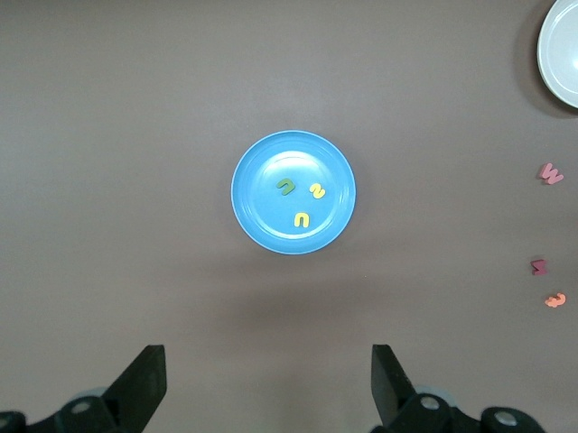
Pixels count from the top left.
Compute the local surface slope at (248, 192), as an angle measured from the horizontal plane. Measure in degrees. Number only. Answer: 21
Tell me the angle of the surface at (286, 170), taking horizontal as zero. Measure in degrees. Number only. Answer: 1
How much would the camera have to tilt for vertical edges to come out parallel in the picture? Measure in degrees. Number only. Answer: 83
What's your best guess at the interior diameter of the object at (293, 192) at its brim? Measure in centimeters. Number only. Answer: 18
